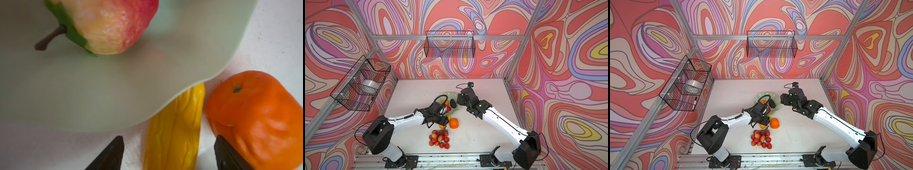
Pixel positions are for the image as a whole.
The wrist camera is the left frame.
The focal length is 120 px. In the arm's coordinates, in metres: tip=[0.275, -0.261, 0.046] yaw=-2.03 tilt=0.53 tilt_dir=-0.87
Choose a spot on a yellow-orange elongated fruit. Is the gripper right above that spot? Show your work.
Yellow-orange elongated fruit: at (171, 158)
Going straight down, the gripper lands at: (165, 144)
Gap right in the image ≈ 0.004 m
Gap up in the image ≈ -0.009 m
Image right, in the arm's axes = (cos(yaw), sin(yaw)) = (cos(-2.03), sin(-2.03)) = (-0.443, -0.896)
Image up, in the arm's axes = (-sin(yaw), cos(yaw)) = (0.896, -0.443)
Move = gap right · image right + gap up · image up = 0.004 · (-0.443, -0.896) + (-0.009) · (0.896, -0.443) = (-0.010, 0.000) m
New position = tip + move = (0.275, -0.261) + (-0.010, 0.000) = (0.265, -0.261) m
Distance to move = √((-0.010)² + 0.000²) = 0.010 m
Lined up (within 0.02 m)? 0.010 < 0.02, so yes
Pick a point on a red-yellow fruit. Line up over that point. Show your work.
Red-yellow fruit: at (109, 11)
Going straight down, the gripper lands at: (165, 144)
Gap right in the image ≈ -0.038 m
Gap up in the image ≈ 0.086 m
Image right, in the arm's axes = (cos(yaw), sin(yaw)) = (cos(-2.03), sin(-2.03)) = (-0.443, -0.896)
Image up, in the arm's axes = (-sin(yaw), cos(yaw)) = (0.896, -0.443)
Move = gap right · image right + gap up · image up = -0.038 · (-0.443, -0.896) + 0.086 · (0.896, -0.443) = (0.094, -0.004) m
New position = tip + move = (0.275, -0.261) + (0.094, -0.004) = (0.369, -0.265) m
Distance to move = √(0.094² + (-0.004)²) = 0.094 m
Lined up before moving (within 0.02 m)? 0.094 ≥ 0.02, so no
